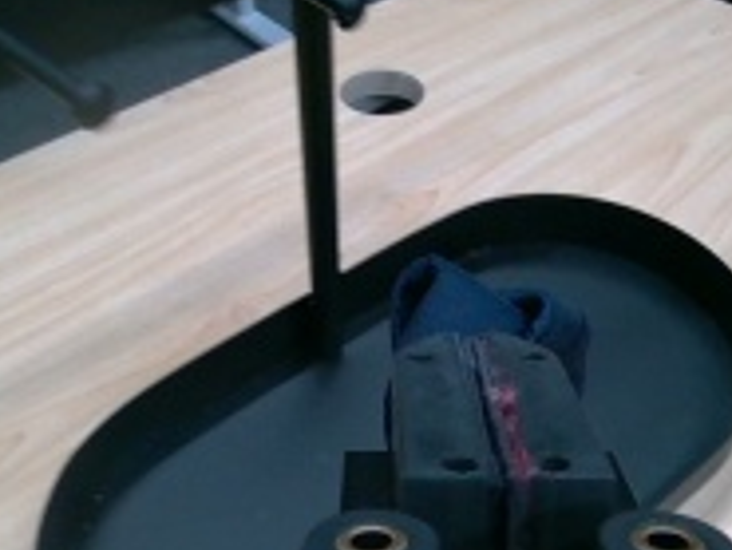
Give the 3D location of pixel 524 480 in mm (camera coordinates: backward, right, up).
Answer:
(-77, 14, -19)

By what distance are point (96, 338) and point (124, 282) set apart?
35 millimetres

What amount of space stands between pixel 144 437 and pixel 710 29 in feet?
1.481

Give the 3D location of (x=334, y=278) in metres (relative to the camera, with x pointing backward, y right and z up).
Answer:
(-0.332, -0.012, -0.002)

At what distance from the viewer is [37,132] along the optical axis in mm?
1633

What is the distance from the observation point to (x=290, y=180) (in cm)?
45.7

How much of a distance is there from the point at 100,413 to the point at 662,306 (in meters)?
0.246

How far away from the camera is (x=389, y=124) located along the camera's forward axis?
0.493m

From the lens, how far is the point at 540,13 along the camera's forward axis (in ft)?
1.919

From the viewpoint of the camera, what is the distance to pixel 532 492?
7.7 centimetres

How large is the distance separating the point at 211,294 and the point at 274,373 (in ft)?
0.207

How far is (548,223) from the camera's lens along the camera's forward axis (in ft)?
1.310

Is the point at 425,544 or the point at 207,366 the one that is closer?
the point at 425,544

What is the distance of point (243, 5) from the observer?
1.873m

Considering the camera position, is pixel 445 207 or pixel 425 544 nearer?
pixel 425 544

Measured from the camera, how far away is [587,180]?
0.453 metres

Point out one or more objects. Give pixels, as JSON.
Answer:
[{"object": "held cloth", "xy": [476, 302]}]
